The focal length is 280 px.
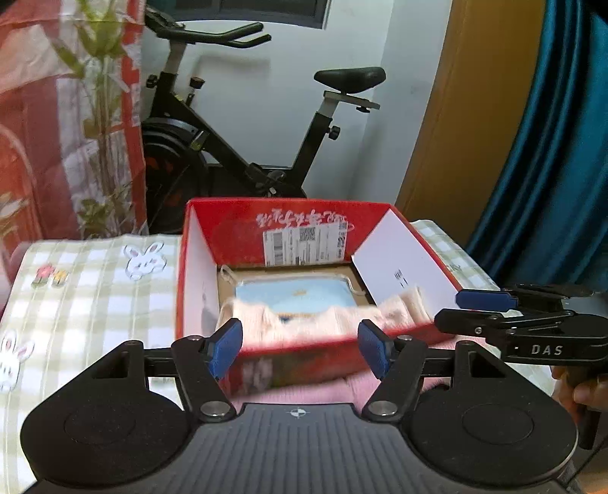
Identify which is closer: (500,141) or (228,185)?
(500,141)

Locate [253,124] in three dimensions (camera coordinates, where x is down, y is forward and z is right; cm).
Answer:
(-55.6, 119.5, -22.9)

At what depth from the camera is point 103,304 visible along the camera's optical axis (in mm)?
330

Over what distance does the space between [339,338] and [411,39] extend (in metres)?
1.081

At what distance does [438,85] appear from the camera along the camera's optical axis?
1.999ft

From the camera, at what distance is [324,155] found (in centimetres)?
131.4

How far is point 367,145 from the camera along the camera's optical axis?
1.215 m

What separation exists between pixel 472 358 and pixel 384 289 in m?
0.321

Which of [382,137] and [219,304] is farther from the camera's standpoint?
[382,137]

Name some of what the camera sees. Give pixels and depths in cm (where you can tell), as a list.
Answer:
- cream fluffy garment [315, 323]
- tablecloth [87, 288]: 34.2 cm
- red cardboard box [304, 224]: 41.3 cm
- exercise bike [220, 150]: 99.0 cm
- teal curtain [550, 151]

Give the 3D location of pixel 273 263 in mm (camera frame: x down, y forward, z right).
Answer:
(25, 439, -47)

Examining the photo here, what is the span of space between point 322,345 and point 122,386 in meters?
0.172

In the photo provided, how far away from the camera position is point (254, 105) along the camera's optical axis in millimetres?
1144

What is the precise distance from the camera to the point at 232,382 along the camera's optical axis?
0.217 meters

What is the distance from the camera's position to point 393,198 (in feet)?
3.071

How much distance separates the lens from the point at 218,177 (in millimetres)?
1084

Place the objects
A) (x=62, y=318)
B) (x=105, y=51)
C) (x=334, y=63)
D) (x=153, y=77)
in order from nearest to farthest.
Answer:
(x=62, y=318) < (x=105, y=51) < (x=153, y=77) < (x=334, y=63)

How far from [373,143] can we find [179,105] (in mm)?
799
